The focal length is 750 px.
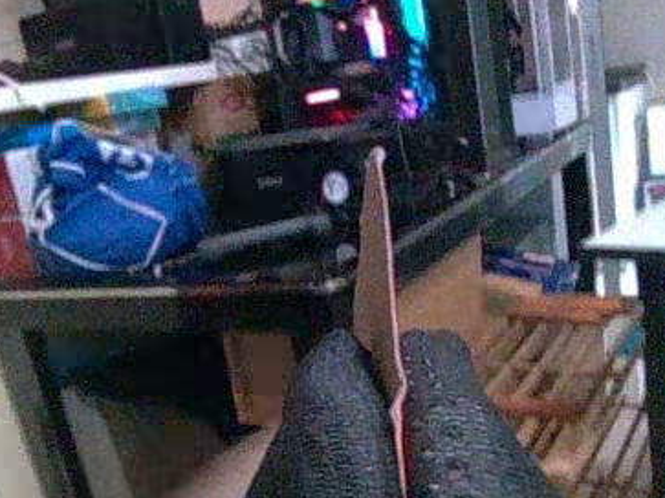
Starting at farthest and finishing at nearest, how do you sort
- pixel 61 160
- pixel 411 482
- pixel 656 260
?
pixel 61 160 → pixel 656 260 → pixel 411 482

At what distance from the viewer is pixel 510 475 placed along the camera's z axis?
0.063m

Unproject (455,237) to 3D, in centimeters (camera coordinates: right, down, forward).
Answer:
(18.2, -1.6, 111.5)

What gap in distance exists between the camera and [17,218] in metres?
1.103

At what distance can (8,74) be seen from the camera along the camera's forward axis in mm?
1155

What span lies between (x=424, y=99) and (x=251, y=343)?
56.1cm

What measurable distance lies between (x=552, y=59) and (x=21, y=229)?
104.0 cm

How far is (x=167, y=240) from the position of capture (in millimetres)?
1066

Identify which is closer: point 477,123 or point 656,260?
point 656,260

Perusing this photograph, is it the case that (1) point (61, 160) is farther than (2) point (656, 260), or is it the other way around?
(1) point (61, 160)

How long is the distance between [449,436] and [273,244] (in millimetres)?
979

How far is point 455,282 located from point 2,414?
76.3cm

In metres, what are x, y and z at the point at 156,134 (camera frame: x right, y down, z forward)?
(-0.314, -0.202, 1.330)

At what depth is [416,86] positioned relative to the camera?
1312 mm

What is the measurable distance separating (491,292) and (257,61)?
0.599 m

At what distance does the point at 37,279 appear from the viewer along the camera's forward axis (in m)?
1.127

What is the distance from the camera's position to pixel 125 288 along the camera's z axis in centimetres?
100.6

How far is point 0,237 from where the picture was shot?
113.9 cm

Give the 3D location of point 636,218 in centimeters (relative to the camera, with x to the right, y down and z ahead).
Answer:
(35.0, -3.4, 86.4)

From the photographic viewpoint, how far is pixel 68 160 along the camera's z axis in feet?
3.504

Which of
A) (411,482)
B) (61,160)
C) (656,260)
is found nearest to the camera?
(411,482)

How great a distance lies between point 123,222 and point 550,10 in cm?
97.3
